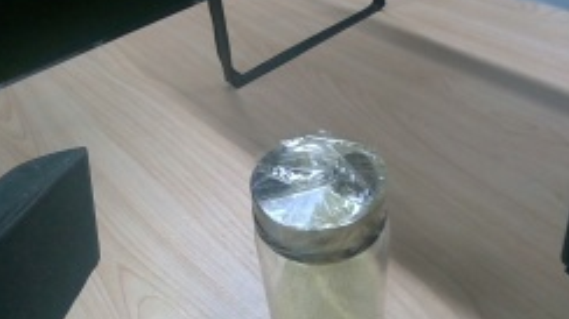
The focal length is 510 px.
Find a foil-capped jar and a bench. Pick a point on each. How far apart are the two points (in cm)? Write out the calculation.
Foil-capped jar: at (320, 247), depth ~ 23.9 cm
Bench: at (514, 87), depth ~ 49.1 cm
Difference across the image ~ 22.8 cm
Depth difference = 49.1 - 23.9 = 25.2 cm
Straight-line distance = sqrt(difference across the image**2 + depth difference**2) = sqrt(22.8**2 + 25.2**2) = 34.0 cm
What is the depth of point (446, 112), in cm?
47.0
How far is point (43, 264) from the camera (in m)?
0.08
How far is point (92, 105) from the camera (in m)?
0.55
